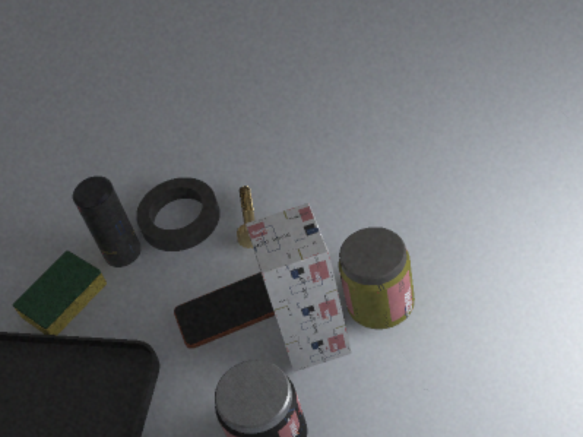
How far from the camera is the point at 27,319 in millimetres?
1180

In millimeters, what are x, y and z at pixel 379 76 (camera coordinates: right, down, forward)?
(129, -210, 1382)

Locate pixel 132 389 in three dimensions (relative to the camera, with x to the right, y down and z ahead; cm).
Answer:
(-19.3, 20.8, 109.7)

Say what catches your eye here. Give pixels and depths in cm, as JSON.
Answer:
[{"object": "jar", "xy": [376, 278], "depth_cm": 102.0}, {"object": "can", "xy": [107, 221], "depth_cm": 115.4}, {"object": "phone", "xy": [224, 312], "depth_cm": 114.2}]

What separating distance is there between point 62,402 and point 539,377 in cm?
56.1

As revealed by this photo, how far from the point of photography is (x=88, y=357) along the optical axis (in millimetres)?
1138

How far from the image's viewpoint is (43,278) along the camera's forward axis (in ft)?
3.932

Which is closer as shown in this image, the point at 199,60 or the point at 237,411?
the point at 237,411

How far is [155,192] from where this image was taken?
127.5 cm

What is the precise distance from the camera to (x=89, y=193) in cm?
113.9

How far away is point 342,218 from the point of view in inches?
47.97

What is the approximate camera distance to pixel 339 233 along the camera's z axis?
1203 millimetres

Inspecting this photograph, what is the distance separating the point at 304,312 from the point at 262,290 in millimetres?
165

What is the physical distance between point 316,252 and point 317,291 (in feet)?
0.195

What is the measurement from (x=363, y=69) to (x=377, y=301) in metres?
0.474

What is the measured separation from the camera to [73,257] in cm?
121.3
